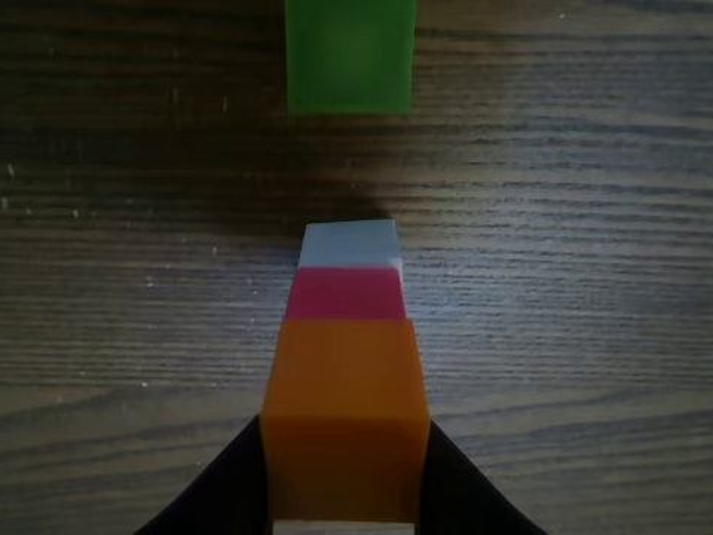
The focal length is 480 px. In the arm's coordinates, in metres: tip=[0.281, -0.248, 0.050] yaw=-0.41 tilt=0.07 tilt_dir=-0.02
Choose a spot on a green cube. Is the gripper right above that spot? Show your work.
Green cube: at (349, 55)
Where the gripper would land: (339, 446)
Offset right in the image ≈ 0.003 m
Offset up in the image ≈ 0.071 m
Image right, in the arm's axes = (cos(yaw), sin(yaw)) = (cos(-0.41), sin(-0.41)) = (0.917, -0.399)
Image up, in the arm's axes = (-sin(yaw), cos(yaw)) = (0.399, 0.917)
Move = offset right * image right + offset up * image up = 0.003 * (0.917, -0.399) + 0.071 * (0.399, 0.917) = (0.031, 0.064) m
New position = tip + move = (0.281, -0.248) + (0.031, 0.064) = (0.312, -0.184) m
Length of the move = sqrt(0.031^2 + 0.064^2) = 0.071 m
Lined up (within 0.02 m)? 0.071 >= 0.02, so no
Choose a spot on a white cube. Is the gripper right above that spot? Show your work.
White cube: at (349, 242)
Where the gripper would land: (339, 446)
Offset right in the image ≈ 0.003 m
Offset up in the image ≈ 0.025 m
Image right, in the arm's axes = (cos(yaw), sin(yaw)) = (cos(-0.41), sin(-0.41)) = (0.917, -0.399)
Image up, in the arm's axes = (-sin(yaw), cos(yaw)) = (0.399, 0.917)
Move = offset right * image right + offset up * image up = 0.003 * (0.917, -0.399) + 0.025 * (0.399, 0.917) = (0.013, 0.022) m
New position = tip + move = (0.281, -0.248) + (0.013, 0.022) = (0.294, -0.226) m
Length of the move = sqrt(0.013^2 + 0.022^2) = 0.026 m
Lined up (within 0.02 m)? 0.026 >= 0.02, so no
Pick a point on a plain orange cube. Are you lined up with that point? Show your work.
Plain orange cube: at (348, 378)
Where the gripper would land: (339, 446)
Offset right in the image ≈ 0.002 m
Offset up in the image ≈ 0.021 m
Image right, in the arm's axes = (cos(yaw), sin(yaw)) = (cos(-0.41), sin(-0.41)) = (0.917, -0.399)
Image up, in the arm's axes = (-sin(yaw), cos(yaw)) = (0.399, 0.917)
Move = offset right * image right + offset up * image up = 0.002 * (0.917, -0.399) + 0.021 * (0.399, 0.917) = (0.010, 0.018) m
New position = tip + move = (0.281, -0.248) + (0.010, 0.018) = (0.291, -0.230) m
Length of the move = sqrt(0.010^2 + 0.018^2) = 0.021 m
Lined up (within 0.02 m)? 0.021 >= 0.02, so no
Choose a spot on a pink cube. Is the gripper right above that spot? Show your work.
Pink cube: at (348, 292)
Where the gripper would land: (339, 446)
Offset right in the image ≈ 0.003 m
Offset up in the image ≈ 0.024 m
Image right, in the arm's axes = (cos(yaw), sin(yaw)) = (cos(-0.41), sin(-0.41)) = (0.917, -0.399)
Image up, in the arm's axes = (-sin(yaw), cos(yaw)) = (0.399, 0.917)
Move = offset right * image right + offset up * image up = 0.003 * (0.917, -0.399) + 0.024 * (0.399, 0.917) = (0.012, 0.021) m
New position = tip + move = (0.281, -0.248) + (0.012, 0.021) = (0.293, -0.227) m
Length of the move = sqrt(0.012^2 + 0.021^2) = 0.024 m
Lined up (within 0.02 m)? 0.024 >= 0.02, so no
